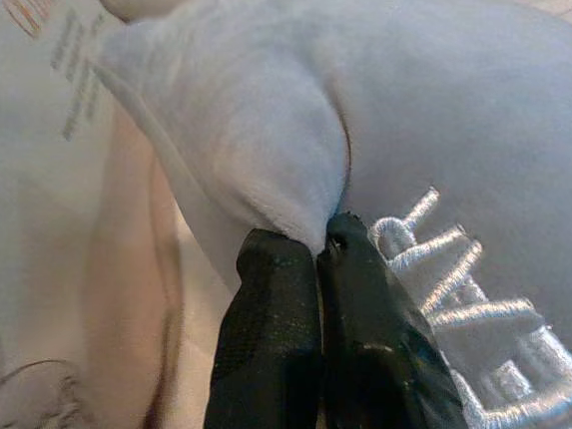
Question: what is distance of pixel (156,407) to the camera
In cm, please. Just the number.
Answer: 27.8

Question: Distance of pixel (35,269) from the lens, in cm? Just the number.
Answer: 24.3

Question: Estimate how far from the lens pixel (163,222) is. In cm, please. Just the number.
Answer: 42.6

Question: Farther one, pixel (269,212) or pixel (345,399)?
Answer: pixel (269,212)

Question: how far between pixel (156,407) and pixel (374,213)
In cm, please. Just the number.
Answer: 24.6

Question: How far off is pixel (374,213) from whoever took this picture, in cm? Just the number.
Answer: 10.3

